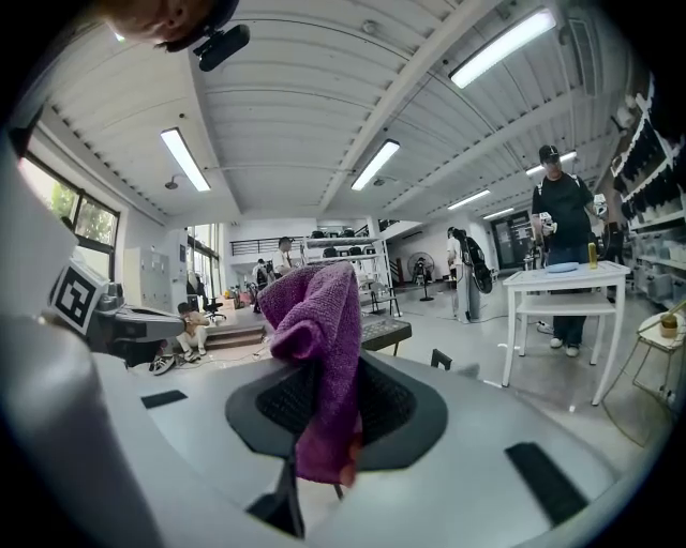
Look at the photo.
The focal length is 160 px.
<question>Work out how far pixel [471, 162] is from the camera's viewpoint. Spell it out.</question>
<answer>Two hundred forty-four centimetres.</answer>
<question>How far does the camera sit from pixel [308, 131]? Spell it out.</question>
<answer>One hundred seventy-five centimetres.</answer>
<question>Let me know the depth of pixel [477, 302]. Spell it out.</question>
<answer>Two hundred seventeen centimetres.</answer>
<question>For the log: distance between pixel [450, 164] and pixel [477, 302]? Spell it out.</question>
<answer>Two hundred sixty-seven centimetres.</answer>
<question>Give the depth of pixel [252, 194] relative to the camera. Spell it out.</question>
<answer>Two hundred ninety-six centimetres.</answer>
